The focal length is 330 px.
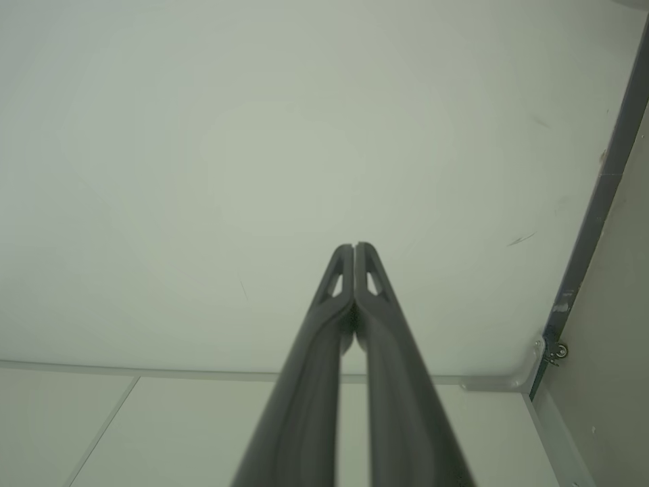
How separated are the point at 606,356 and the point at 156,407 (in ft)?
4.009

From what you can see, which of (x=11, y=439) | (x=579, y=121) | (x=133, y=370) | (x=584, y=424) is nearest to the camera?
(x=579, y=121)

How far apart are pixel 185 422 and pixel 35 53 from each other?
3.092 ft

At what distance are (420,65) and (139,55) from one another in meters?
0.524

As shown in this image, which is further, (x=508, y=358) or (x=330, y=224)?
(x=508, y=358)

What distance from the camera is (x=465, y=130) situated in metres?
0.682

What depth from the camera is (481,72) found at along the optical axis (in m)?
0.628

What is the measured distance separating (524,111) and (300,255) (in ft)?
1.896

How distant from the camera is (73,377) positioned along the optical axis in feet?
3.617

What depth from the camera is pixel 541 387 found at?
3.225 feet

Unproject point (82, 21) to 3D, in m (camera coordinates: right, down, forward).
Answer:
(-0.437, -0.401, 0.635)

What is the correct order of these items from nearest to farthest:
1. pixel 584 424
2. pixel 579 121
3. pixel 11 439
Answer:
pixel 579 121 < pixel 584 424 < pixel 11 439

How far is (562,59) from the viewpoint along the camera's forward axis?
1.976ft

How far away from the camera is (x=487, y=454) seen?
82.5 cm

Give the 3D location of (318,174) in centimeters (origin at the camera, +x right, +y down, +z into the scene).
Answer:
(-1.1, -15.2, 76.0)

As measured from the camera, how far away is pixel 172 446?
2.930 ft

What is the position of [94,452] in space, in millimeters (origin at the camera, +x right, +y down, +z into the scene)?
(-629, 568, 880)

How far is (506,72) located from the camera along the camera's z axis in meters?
0.624

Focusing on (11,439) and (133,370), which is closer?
(11,439)

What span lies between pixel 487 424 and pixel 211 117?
1059 millimetres

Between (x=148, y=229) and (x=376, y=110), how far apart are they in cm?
61.5

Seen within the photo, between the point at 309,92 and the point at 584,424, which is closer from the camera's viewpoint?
the point at 309,92

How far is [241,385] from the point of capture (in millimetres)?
1058
